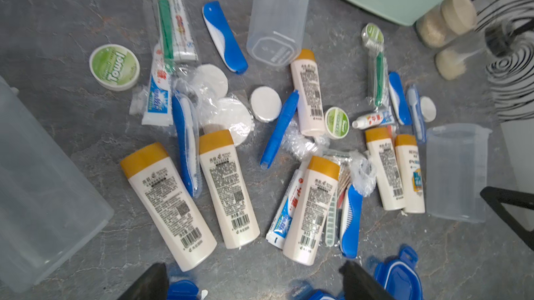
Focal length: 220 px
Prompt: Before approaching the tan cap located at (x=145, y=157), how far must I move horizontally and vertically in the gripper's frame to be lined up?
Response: left by 10.4 cm, down by 2.0 cm

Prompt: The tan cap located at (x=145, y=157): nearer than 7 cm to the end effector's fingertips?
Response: no

